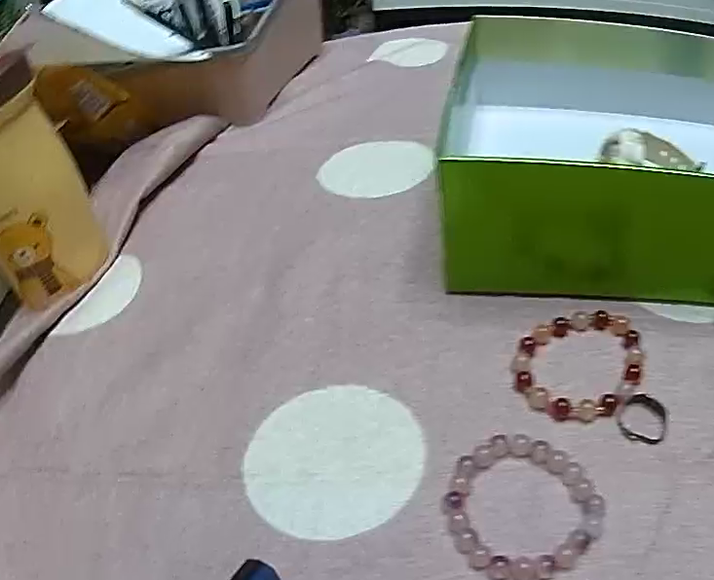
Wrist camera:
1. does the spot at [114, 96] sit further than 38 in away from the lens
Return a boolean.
false
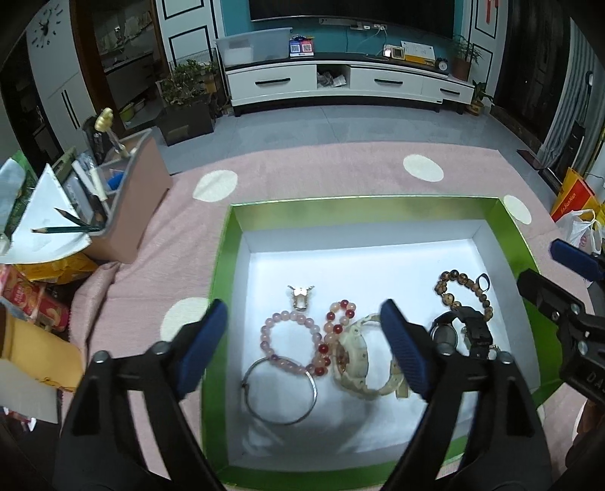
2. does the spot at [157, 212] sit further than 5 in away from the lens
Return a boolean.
true
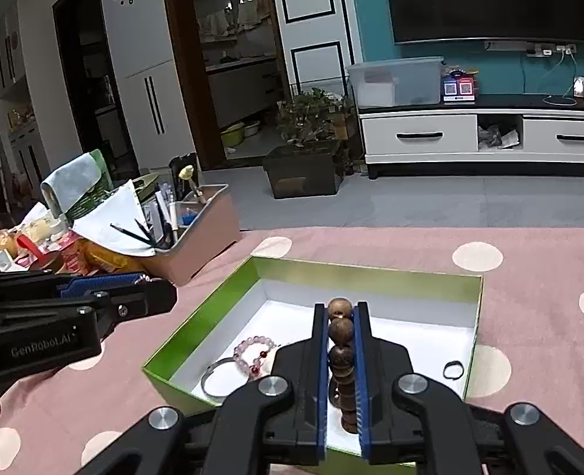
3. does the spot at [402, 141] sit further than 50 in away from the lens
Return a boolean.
true
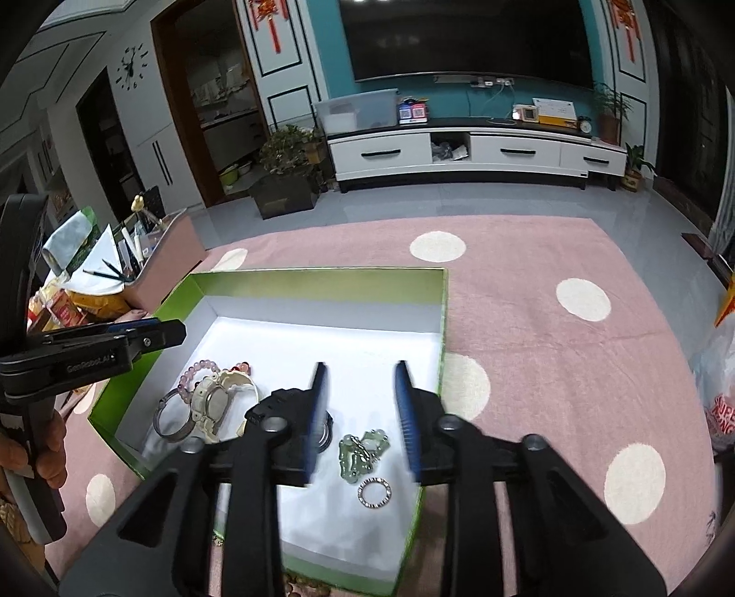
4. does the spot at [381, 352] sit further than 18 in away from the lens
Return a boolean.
false
